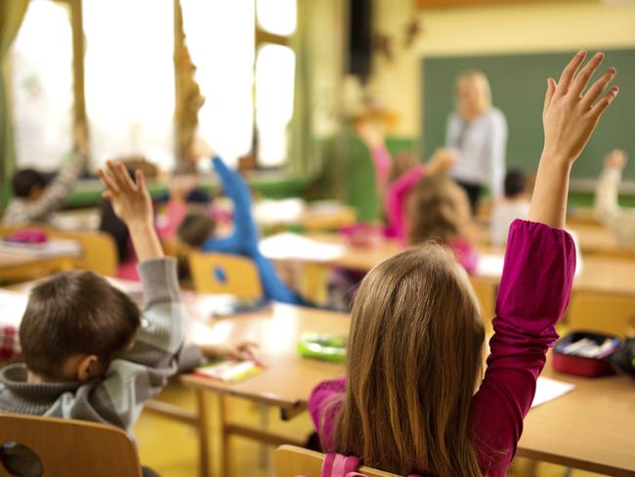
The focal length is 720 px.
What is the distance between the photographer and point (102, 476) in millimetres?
1243

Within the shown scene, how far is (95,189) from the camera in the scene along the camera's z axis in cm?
498

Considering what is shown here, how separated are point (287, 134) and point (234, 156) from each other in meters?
0.77

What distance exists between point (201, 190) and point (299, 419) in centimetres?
284

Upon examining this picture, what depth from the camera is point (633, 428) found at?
1.35 m

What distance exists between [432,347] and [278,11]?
6.29 metres

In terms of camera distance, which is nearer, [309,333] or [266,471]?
[309,333]

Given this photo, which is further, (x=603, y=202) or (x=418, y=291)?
(x=603, y=202)

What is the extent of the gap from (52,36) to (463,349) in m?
4.39

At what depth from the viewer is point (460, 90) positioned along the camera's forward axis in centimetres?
527

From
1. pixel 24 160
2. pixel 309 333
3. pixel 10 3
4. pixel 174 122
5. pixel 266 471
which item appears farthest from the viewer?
pixel 174 122

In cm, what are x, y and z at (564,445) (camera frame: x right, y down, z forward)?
(43, 36, 127)

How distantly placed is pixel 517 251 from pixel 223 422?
1.52 meters

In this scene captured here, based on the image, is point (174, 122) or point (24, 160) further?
point (174, 122)

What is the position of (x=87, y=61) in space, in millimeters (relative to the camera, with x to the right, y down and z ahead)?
(-1586, -1222, 4973)

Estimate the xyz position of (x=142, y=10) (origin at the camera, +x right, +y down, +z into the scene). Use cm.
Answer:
(-132, -172, 544)

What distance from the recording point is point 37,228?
12.3 feet

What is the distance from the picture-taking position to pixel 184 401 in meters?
3.27

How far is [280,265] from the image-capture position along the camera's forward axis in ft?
14.1

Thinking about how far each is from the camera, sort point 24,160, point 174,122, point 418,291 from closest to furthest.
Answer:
point 418,291, point 24,160, point 174,122

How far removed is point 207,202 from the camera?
493 cm

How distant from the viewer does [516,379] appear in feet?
3.64

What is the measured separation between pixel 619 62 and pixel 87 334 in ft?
19.0
